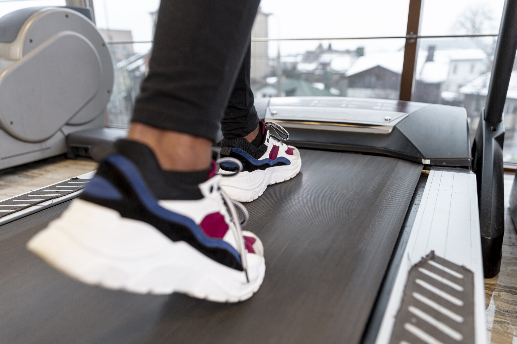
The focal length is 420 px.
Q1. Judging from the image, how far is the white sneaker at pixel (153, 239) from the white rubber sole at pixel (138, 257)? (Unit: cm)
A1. They're about 2.6 centimetres apart.

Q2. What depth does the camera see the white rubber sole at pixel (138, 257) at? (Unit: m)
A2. Roughly 0.444 metres.

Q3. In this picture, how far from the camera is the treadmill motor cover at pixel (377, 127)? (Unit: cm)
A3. That's 125.1 centimetres.

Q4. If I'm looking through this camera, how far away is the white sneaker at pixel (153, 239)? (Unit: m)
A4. Approximately 0.460 metres.

